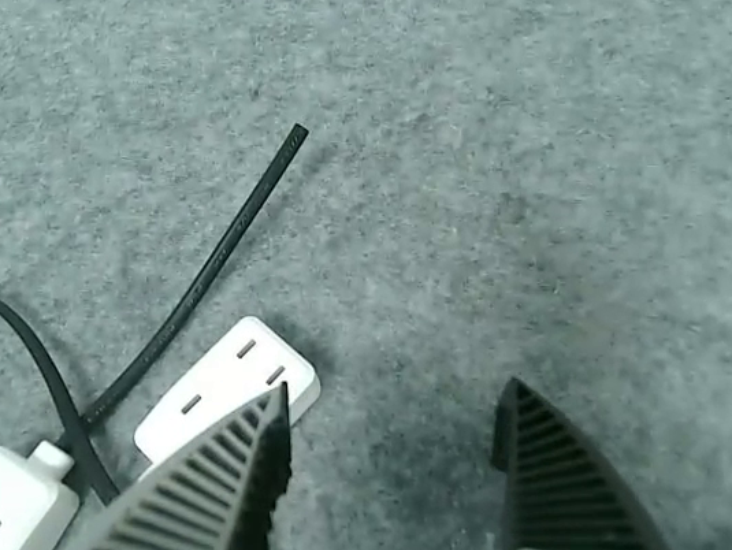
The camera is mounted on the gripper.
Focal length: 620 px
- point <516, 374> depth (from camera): 191 mm
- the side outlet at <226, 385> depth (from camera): 174 mm
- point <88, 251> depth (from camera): 218 mm
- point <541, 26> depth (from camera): 254 mm
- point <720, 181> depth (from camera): 219 mm
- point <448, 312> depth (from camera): 201 mm
